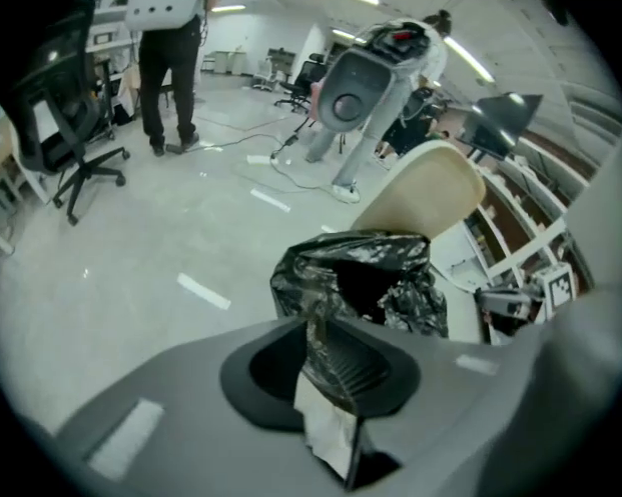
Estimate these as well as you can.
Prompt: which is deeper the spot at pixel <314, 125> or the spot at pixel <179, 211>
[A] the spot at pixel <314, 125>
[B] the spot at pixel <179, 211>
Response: A

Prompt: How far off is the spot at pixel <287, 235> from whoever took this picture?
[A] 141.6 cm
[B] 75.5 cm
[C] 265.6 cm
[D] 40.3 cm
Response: B

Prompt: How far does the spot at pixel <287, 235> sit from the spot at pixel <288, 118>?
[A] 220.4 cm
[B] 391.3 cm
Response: A

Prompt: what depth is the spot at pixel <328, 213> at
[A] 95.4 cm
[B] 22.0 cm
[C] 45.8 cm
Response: A

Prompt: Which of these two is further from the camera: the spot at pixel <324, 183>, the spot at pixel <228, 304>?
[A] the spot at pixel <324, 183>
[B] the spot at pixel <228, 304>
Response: A

